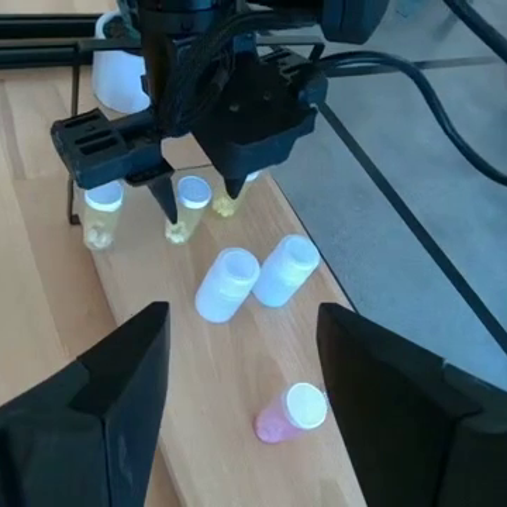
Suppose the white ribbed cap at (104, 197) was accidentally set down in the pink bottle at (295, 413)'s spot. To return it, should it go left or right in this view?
left
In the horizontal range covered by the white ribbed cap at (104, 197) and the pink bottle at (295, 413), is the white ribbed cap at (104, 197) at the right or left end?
left
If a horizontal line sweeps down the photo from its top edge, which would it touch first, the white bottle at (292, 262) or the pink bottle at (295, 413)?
the white bottle
